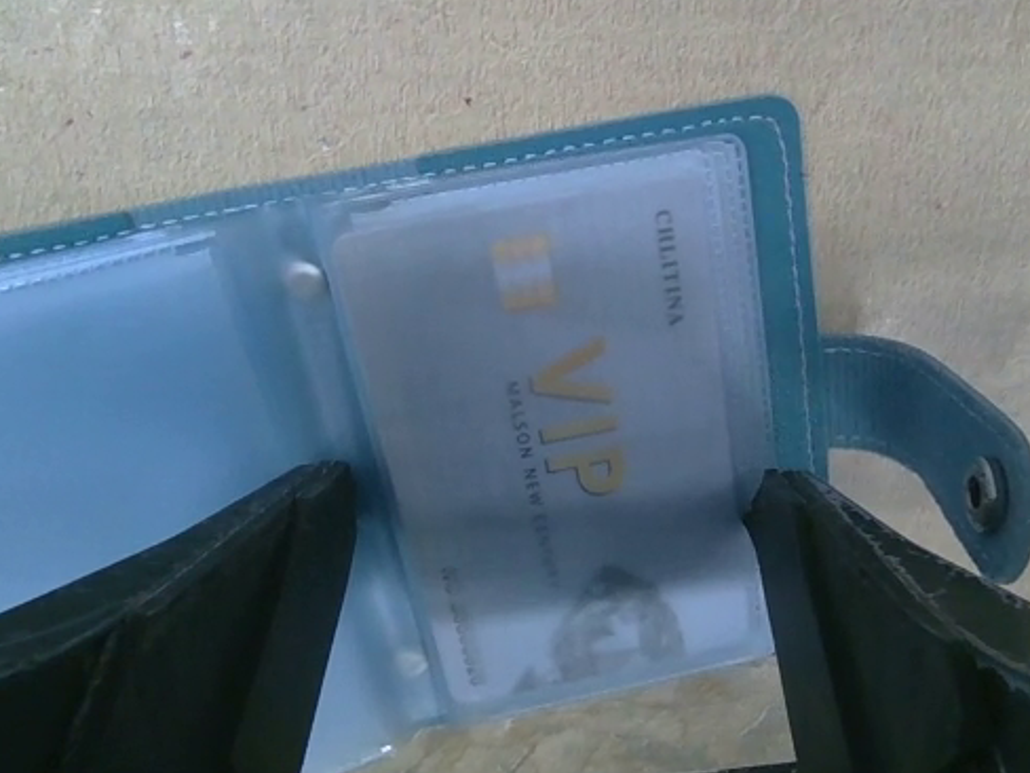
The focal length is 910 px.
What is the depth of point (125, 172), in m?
0.134
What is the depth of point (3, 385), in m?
0.131
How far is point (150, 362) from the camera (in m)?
0.134
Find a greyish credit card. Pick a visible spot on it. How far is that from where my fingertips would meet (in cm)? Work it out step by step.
Where the fingertips would meet: pixel (555, 487), depth ≈ 14.8 cm
Greyish credit card: pixel (524, 284), depth ≈ 13.6 cm
Ahead = object depth − fingertip depth = 13.6 − 14.8 = -1.2 cm
Right of the fingertips ≈ -0.4 cm
Down from the fingertips ≈ -3.2 cm
Total distance = √(ahead² + right² + down²) = √((-1.2)² + (-0.4)² + (-3.2)²) = 3.4 cm
